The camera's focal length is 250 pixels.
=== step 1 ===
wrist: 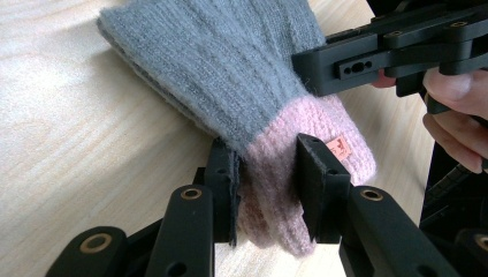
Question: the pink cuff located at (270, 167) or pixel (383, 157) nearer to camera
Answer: the pink cuff located at (270, 167)

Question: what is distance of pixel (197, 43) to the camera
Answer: 8.7 cm

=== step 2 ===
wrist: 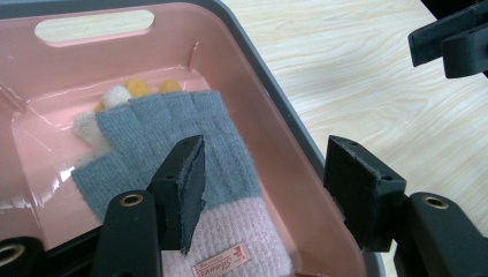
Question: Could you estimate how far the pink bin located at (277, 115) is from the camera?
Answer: 19.8 cm

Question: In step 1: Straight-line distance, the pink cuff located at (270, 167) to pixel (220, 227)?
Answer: 2.6 cm

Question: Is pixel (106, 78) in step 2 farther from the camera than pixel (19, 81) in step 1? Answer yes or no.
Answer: yes

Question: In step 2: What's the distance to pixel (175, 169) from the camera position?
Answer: 7.7 cm

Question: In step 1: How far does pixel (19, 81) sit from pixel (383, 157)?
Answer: 23.9 cm

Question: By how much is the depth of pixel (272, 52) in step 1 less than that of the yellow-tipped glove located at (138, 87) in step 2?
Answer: 11.7 cm

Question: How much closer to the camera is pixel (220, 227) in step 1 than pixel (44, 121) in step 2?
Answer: 13.6 cm

